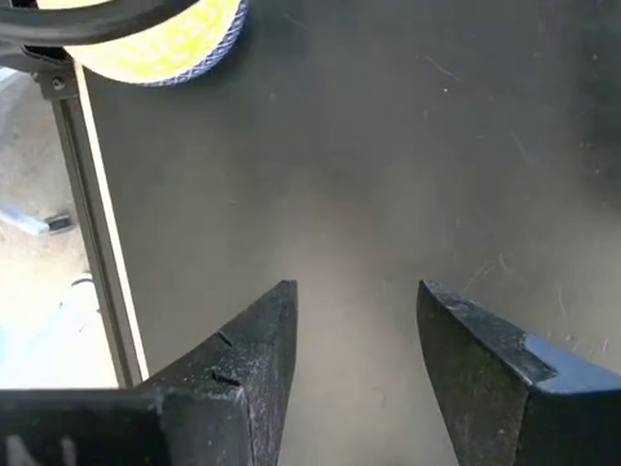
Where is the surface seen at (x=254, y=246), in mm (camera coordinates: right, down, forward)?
(-43, 10, 331)

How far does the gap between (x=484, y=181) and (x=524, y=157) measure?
35 millimetres

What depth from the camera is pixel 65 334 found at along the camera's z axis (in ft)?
3.88

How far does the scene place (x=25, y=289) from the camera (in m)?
1.17

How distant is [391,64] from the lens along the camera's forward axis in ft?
1.00

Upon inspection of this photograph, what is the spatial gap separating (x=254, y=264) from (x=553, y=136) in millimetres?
249

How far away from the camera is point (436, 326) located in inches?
3.55

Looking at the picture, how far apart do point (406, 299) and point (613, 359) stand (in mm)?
186

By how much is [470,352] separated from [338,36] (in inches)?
11.03

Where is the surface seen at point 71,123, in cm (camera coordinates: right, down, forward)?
(-17.5, -8.0, 31.6)

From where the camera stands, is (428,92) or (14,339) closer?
(428,92)

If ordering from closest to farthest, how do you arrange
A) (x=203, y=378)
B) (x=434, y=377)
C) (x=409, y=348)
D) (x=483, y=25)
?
1. (x=203, y=378)
2. (x=434, y=377)
3. (x=483, y=25)
4. (x=409, y=348)

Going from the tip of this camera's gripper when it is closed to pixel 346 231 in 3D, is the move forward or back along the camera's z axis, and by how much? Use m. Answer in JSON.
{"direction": "forward", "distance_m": 0.218}

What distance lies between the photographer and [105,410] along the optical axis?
0.04 metres

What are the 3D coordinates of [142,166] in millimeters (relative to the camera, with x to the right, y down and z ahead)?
(-126, -50, 322)

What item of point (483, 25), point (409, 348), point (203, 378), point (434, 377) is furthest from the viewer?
point (409, 348)

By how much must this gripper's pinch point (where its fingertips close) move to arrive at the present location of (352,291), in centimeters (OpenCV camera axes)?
(1.8, 2.8, 22.7)

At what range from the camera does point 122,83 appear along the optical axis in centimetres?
31.2

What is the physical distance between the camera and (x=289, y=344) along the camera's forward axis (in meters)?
0.09

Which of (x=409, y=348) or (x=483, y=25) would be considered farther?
(x=409, y=348)

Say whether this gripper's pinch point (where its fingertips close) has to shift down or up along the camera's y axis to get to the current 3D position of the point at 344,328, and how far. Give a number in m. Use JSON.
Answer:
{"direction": "down", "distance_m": 0.058}

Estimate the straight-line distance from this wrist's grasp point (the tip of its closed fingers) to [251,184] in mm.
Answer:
229

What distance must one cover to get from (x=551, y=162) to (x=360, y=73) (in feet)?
0.53

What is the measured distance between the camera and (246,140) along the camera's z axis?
317 millimetres

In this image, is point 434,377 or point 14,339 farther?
point 14,339

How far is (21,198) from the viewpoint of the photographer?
1131 mm

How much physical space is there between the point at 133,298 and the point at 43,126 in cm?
98.2
